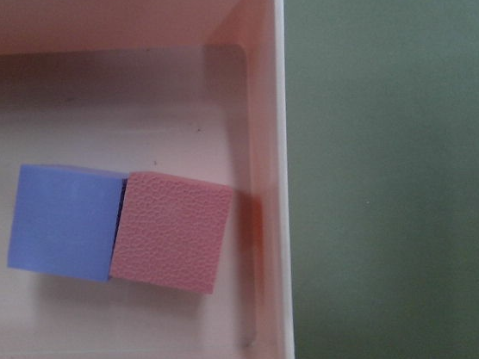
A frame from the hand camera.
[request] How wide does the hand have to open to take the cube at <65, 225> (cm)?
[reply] I'd say 5.9 cm.
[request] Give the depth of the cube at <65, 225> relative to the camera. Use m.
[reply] Close to 0.231 m.
